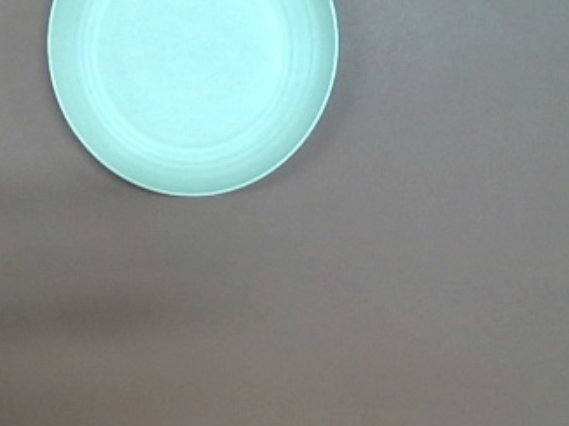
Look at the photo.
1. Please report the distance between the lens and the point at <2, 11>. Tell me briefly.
Measured from the camera, the point at <2, 11> is 52.4 centimetres away.
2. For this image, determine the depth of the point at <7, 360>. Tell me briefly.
The camera is separated from the point at <7, 360> by 56.6 centimetres.
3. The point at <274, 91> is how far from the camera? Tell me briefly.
Seen from the camera, the point at <274, 91> lies at a depth of 55.0 centimetres.
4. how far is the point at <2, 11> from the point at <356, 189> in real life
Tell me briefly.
Measured in 3D, the distance from the point at <356, 189> to the point at <2, 11> is 31.7 centimetres.
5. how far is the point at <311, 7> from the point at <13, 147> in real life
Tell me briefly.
The 3D distance between the point at <13, 147> and the point at <311, 7> comes to 26.2 centimetres.
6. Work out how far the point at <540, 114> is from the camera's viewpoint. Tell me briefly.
In camera coordinates, the point at <540, 114> has a depth of 57.8 centimetres.
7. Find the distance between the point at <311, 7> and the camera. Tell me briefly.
The depth of the point at <311, 7> is 54.0 centimetres.
